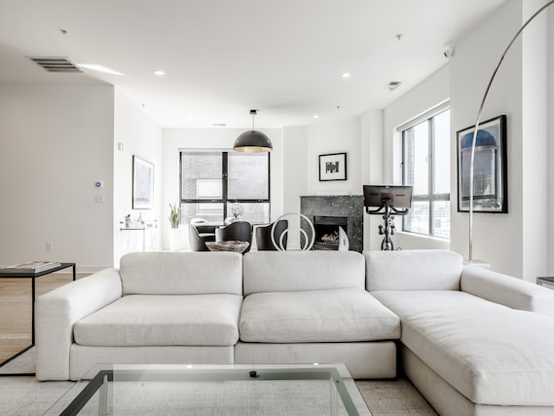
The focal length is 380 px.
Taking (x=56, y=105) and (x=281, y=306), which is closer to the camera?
(x=281, y=306)

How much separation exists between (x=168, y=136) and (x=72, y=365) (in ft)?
22.6

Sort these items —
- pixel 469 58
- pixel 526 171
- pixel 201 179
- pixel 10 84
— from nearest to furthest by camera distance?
1. pixel 526 171
2. pixel 469 58
3. pixel 10 84
4. pixel 201 179

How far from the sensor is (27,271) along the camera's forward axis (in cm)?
238

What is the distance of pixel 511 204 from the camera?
311cm

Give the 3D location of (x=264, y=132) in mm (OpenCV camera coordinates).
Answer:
(-279, -1684, 8385)

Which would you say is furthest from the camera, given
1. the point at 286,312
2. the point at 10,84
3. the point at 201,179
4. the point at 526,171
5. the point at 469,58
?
the point at 201,179

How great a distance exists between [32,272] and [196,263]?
1.00 m

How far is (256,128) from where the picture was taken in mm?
8323

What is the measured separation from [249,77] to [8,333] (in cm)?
382

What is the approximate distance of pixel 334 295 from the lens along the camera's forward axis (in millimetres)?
2404

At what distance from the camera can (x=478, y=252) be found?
11.9 feet

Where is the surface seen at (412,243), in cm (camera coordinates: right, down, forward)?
(197, 51, 548)

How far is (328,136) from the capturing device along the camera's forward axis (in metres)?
7.78

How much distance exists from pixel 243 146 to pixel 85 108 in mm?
2388

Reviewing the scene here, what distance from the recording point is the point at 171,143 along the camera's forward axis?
8.33 metres

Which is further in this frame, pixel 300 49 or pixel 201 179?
pixel 201 179

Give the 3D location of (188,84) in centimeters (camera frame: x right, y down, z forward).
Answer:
(-124, -174, 531)

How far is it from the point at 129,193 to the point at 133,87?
1694 mm

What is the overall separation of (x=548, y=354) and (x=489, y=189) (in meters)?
2.25

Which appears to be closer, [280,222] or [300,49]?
[300,49]

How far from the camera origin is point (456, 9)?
3269 millimetres

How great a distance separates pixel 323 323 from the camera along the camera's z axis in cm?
204
